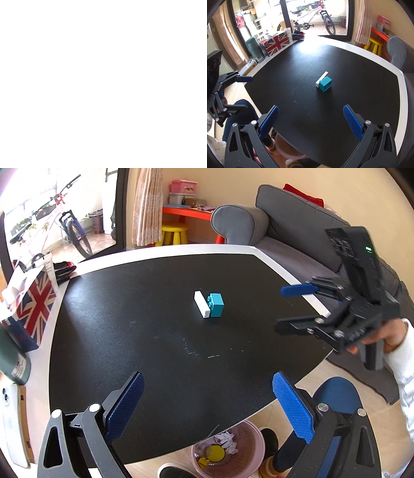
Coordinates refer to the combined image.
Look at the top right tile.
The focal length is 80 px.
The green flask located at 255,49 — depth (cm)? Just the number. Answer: 33
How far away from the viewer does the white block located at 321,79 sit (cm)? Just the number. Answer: 24
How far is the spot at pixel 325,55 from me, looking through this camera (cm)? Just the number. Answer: 34
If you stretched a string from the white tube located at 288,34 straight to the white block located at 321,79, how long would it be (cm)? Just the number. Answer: 40
